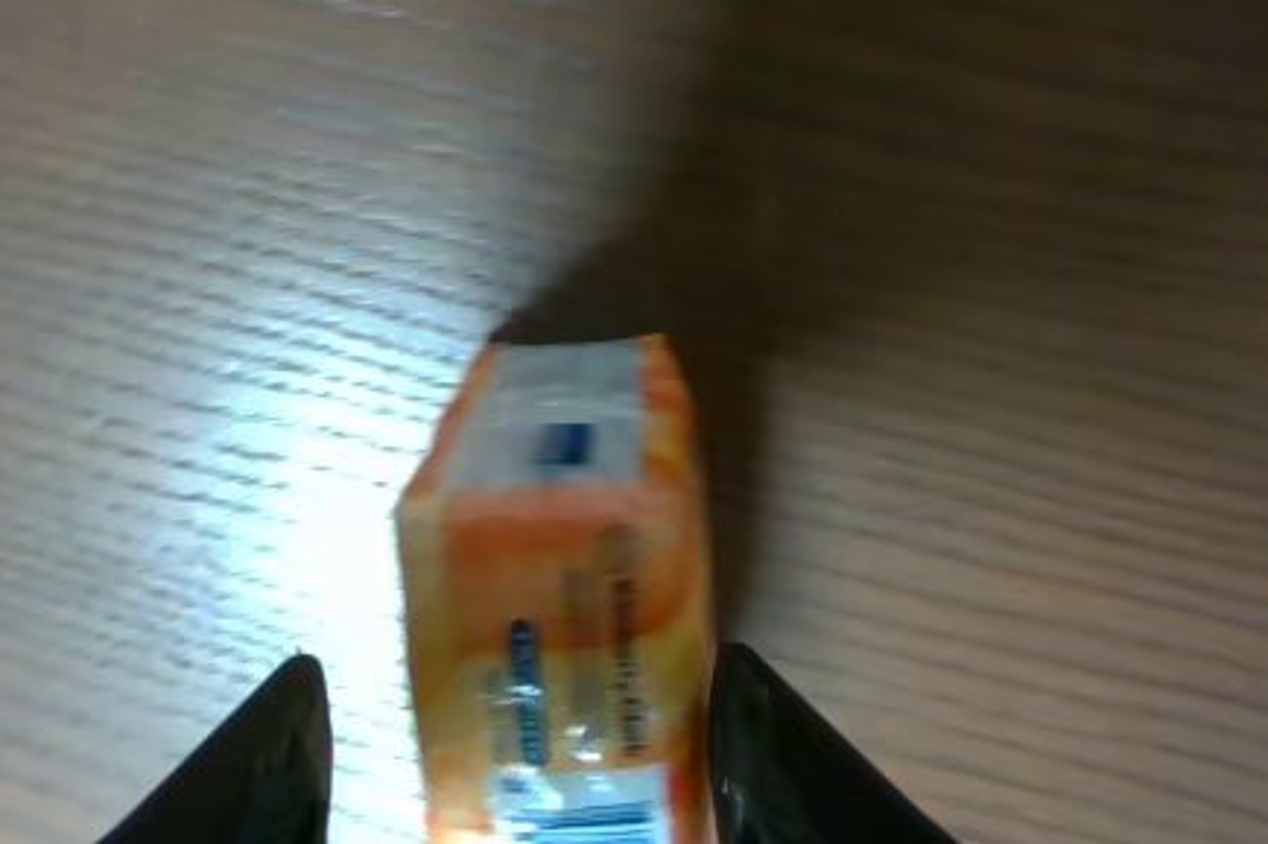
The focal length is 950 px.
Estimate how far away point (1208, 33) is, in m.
0.105
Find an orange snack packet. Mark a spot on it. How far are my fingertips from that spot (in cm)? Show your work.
Where the fingertips would meet: at (500, 735), depth ≈ 9.5 cm
Orange snack packet: at (553, 509), depth ≈ 8.2 cm
Ahead = object depth - fingertip depth = 8.2 - 9.5 = -1.3 cm
Right of the fingertips ≈ 0.5 cm
Down from the fingertips ≈ -2.4 cm
Total distance = √(ahead² + right² + down²) = √((-1.3)² + 0.5² + (-2.4)²) = 2.8 cm
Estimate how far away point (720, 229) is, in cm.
12.0
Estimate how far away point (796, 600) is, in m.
0.134
